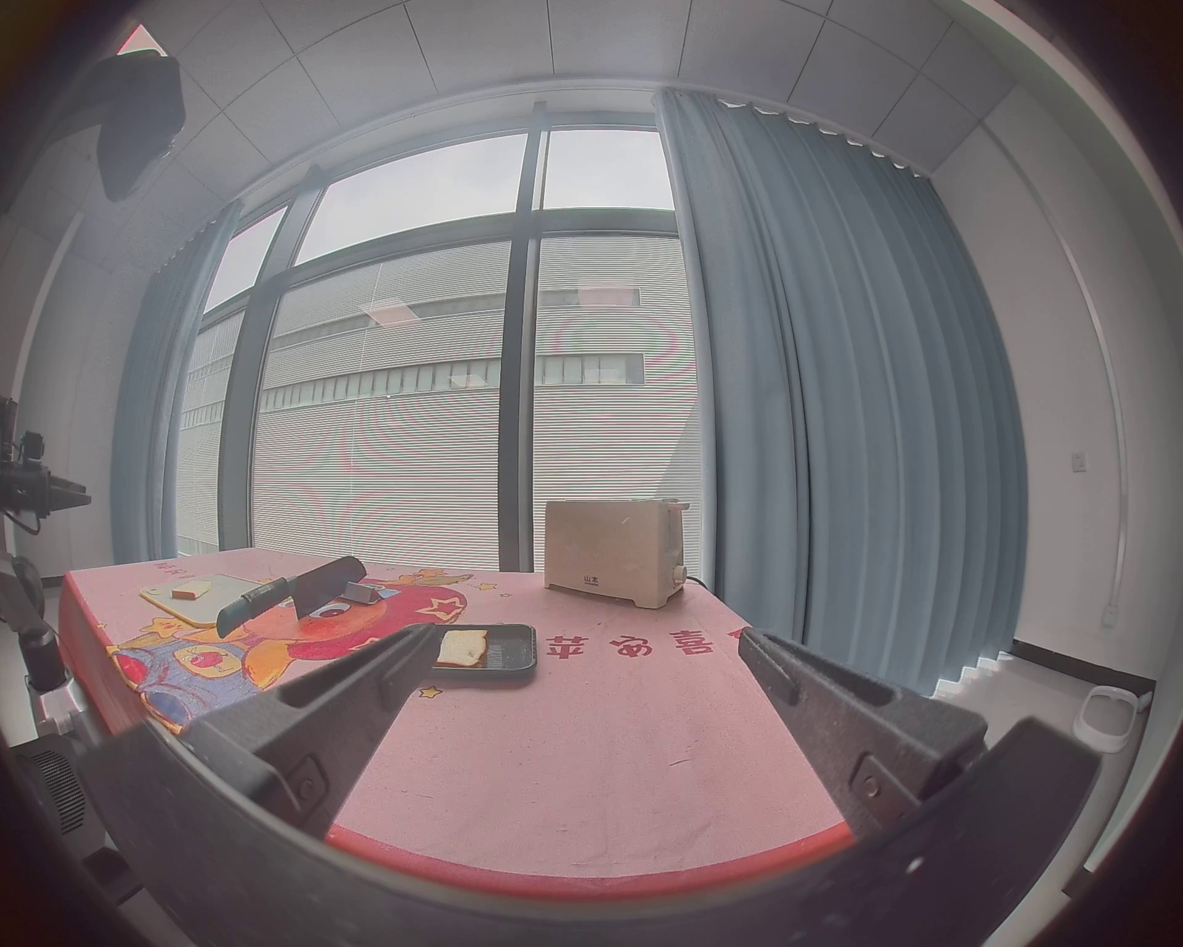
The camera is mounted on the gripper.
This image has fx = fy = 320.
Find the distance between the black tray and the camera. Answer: Around 12.2 in.
